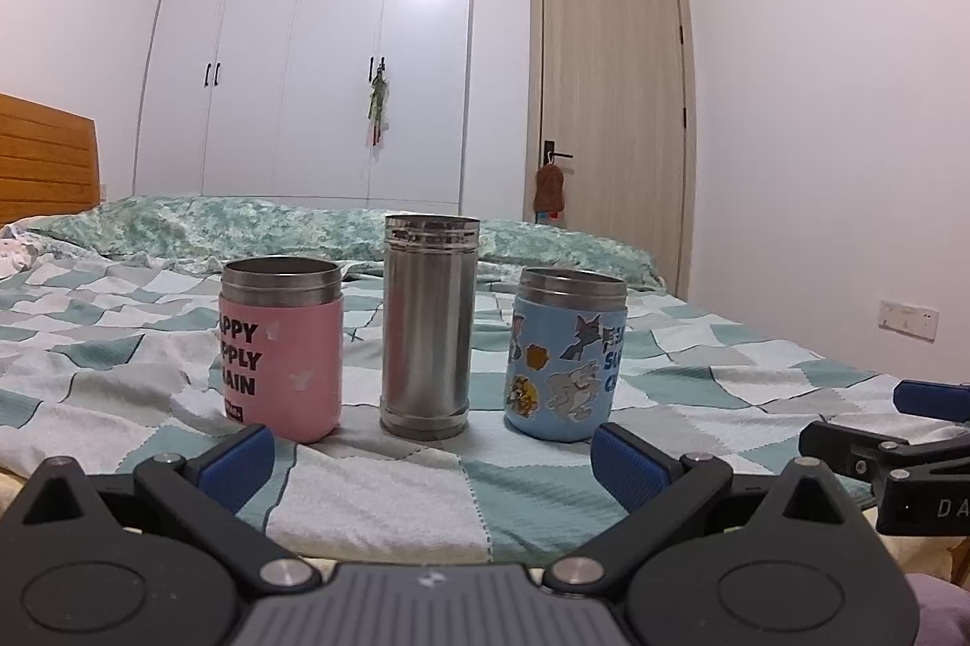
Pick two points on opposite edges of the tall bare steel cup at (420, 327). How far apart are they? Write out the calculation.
Real span: about 6.0 cm
Opposite edges: (383, 326), (471, 329)
Span in pixels = sqrt((471 - 383)^2 + (329 - 326)^2) = 88 px
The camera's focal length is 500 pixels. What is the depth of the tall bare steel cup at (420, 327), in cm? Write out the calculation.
Depth = focal length * real span / span in pixels = 500 * 6.0 / 88 = 34.1 cm
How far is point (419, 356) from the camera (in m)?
0.33
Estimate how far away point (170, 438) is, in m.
0.28
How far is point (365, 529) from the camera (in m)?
0.21
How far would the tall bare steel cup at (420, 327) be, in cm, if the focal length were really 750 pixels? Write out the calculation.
Depth = focal length * real span / span in pixels = 750 * 6.0 / 88 = 51.1 cm
